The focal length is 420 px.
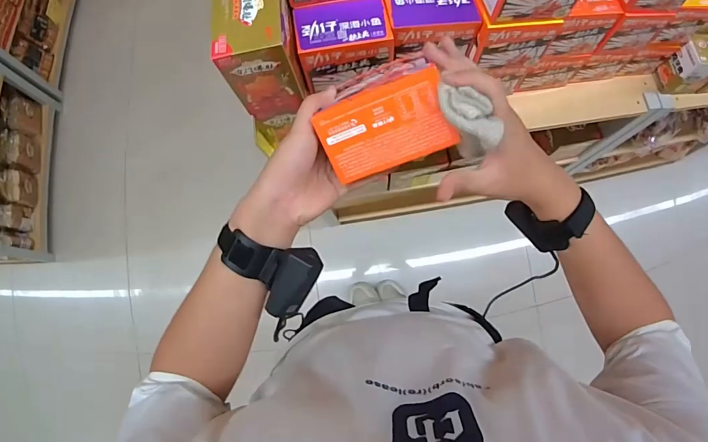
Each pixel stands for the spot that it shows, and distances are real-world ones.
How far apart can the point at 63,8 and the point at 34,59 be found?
0.435 meters

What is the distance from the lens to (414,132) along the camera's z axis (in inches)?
14.00

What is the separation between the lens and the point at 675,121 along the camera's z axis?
0.987 metres

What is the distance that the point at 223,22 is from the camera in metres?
0.421

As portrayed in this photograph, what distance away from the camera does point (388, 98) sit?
13.62 inches

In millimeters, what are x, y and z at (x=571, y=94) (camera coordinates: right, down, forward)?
(421, -232, 699)

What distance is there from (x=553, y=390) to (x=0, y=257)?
1.995m

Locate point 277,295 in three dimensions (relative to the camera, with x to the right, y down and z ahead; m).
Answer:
(-0.070, 0.070, 0.379)

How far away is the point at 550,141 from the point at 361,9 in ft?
2.179

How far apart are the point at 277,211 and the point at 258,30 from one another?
7.95 inches

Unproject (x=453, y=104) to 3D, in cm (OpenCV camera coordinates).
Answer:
(8.0, -9.2, 31.9)

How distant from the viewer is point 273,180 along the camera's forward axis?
370 mm

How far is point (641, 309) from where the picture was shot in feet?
1.209

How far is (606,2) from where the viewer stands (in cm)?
47.5

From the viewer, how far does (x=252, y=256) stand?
0.369m

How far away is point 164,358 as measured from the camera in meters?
0.370

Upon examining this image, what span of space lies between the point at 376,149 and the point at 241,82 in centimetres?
20.9
